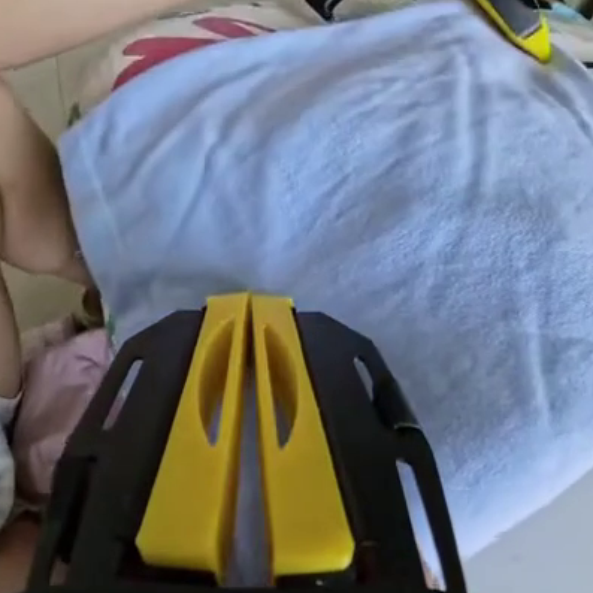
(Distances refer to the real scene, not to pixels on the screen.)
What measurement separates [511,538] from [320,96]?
0.684ft

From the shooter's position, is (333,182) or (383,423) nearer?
(383,423)

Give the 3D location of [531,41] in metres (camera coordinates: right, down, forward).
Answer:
(0.162, -0.170, 0.229)

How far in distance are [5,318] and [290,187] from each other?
25.9 centimetres

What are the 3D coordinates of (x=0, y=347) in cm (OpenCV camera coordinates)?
(-23.2, 4.0, 27.4)

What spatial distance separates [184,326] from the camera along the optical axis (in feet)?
0.34

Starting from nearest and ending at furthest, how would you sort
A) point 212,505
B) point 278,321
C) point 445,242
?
1. point 212,505
2. point 278,321
3. point 445,242

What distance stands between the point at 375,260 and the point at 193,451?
0.364ft

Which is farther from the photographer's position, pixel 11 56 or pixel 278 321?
pixel 11 56

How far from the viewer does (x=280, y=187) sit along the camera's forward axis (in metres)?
0.17

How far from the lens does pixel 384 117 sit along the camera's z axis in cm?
18.4

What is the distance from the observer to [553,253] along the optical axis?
0.17 meters

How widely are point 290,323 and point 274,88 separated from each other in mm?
135

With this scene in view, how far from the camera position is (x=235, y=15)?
0.22 metres

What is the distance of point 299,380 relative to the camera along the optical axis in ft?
0.29

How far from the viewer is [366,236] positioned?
16.4cm

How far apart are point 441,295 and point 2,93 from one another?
28.8cm

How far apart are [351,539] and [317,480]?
1.2 centimetres

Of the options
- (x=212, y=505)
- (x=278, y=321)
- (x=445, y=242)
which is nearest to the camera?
(x=212, y=505)

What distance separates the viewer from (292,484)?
68mm

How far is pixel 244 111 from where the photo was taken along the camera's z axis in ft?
0.60

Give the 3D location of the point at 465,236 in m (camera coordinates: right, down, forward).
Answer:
(0.071, -0.025, 0.167)

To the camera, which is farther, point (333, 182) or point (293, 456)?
point (333, 182)
